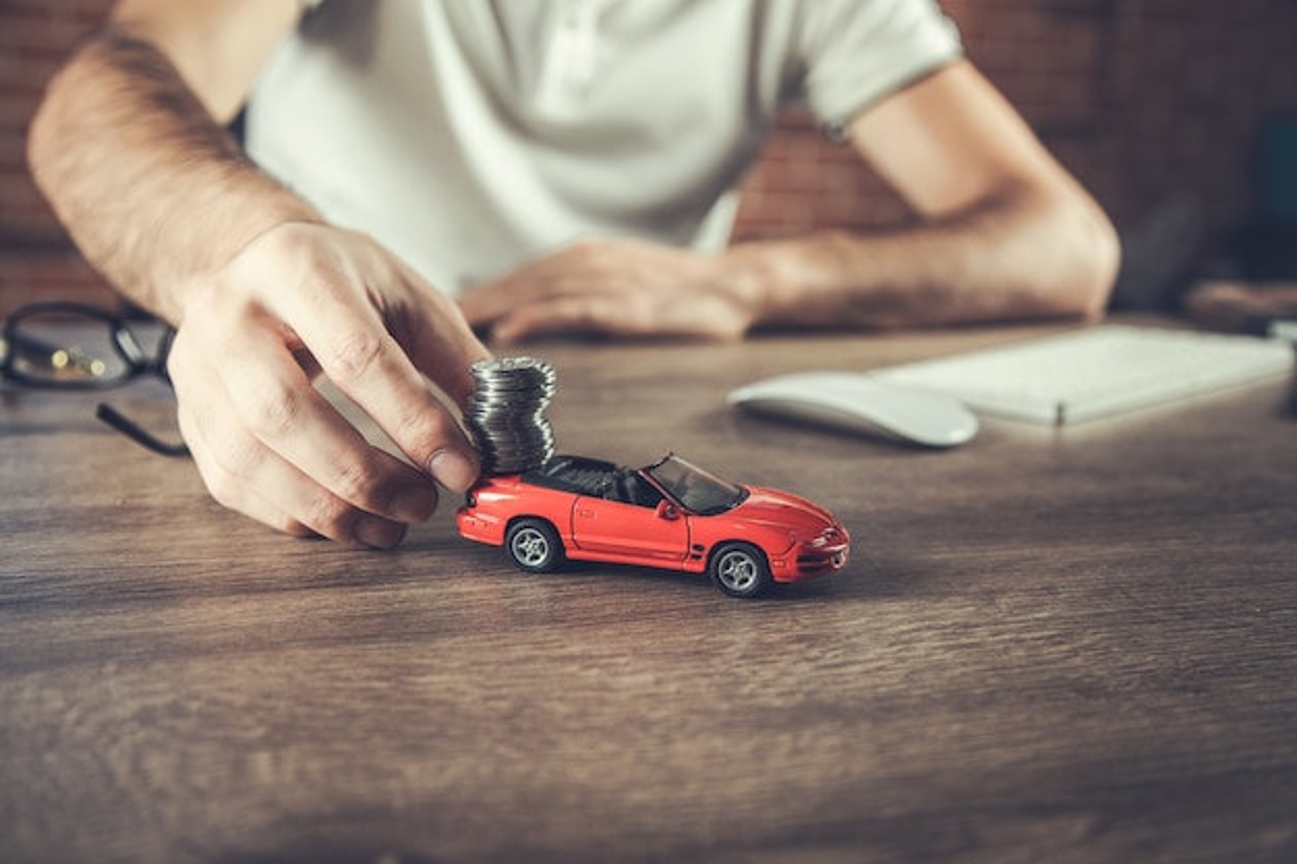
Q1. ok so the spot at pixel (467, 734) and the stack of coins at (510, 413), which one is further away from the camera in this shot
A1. the stack of coins at (510, 413)

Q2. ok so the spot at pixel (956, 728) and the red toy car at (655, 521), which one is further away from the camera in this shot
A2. the red toy car at (655, 521)

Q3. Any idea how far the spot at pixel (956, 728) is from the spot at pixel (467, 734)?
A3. approx. 4.4 in

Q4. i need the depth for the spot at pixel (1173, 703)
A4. approx. 17.2 in

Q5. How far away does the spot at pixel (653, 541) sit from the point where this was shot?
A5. approx. 19.7 in

